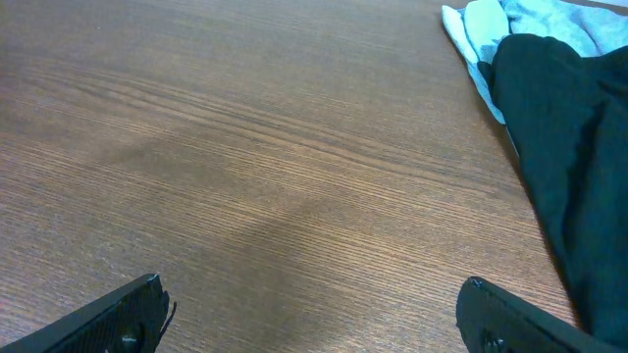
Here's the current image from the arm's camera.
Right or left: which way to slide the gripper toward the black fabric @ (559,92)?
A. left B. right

B.

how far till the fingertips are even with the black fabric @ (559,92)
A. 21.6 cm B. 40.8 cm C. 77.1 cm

A.

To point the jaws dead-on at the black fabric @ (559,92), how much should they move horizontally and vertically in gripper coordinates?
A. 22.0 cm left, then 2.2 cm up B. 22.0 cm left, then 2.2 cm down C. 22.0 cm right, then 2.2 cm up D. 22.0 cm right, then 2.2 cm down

C.

